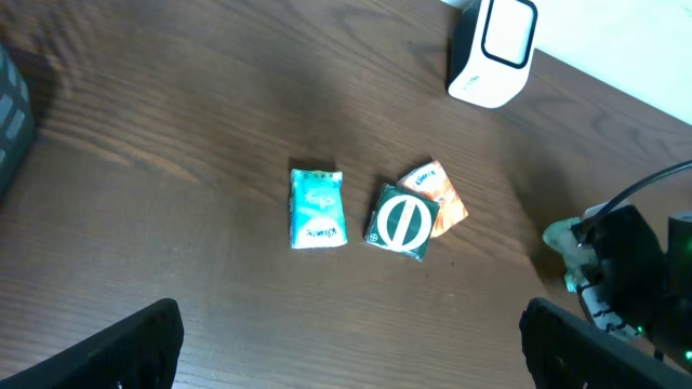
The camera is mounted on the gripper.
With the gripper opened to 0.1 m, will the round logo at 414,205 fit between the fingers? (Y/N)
Y
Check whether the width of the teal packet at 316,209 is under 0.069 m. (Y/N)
Y
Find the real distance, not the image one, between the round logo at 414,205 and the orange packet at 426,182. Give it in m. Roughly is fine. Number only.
0.04
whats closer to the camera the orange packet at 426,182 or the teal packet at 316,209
teal packet
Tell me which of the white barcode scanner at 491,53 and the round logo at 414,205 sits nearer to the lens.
round logo
